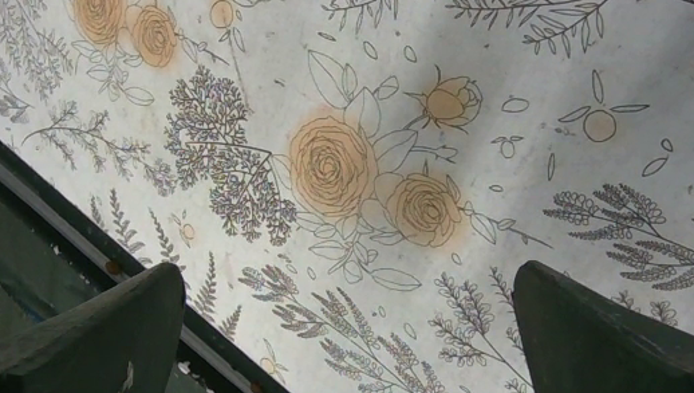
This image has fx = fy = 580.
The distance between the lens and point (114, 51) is 276 millimeters.
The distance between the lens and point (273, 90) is 230 millimeters.
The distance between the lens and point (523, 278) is 141 millimeters.
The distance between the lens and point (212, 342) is 289 millimeters.
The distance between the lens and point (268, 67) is 229 millimeters.
